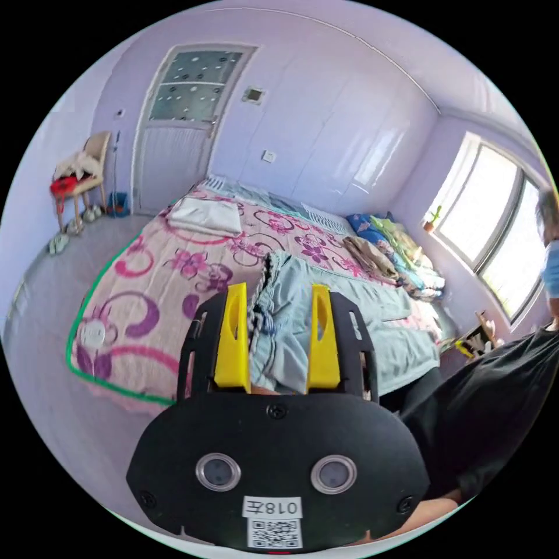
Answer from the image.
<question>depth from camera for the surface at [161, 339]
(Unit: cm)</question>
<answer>39.4</answer>
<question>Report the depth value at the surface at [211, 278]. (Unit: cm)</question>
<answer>65.8</answer>
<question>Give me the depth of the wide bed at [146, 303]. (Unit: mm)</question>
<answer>441</answer>
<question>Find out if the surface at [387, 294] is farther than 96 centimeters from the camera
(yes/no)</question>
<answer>yes</answer>
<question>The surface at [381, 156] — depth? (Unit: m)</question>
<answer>1.961</answer>
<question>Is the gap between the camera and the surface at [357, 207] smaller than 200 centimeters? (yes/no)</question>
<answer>no</answer>
